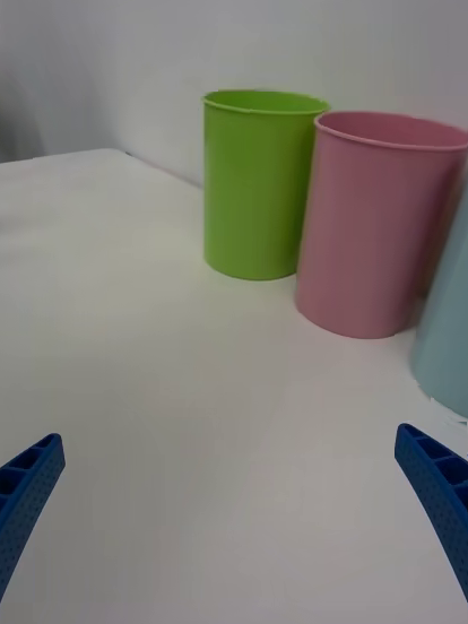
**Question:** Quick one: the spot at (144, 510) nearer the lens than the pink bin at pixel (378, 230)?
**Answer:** Yes

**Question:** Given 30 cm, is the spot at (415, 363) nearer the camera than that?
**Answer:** No

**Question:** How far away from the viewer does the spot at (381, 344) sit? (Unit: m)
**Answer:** 0.521 m

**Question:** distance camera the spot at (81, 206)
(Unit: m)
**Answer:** 0.806 m

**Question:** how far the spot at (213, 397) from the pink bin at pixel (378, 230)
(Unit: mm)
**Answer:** 236 mm

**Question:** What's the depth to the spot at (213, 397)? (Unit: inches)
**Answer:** 17.1 in

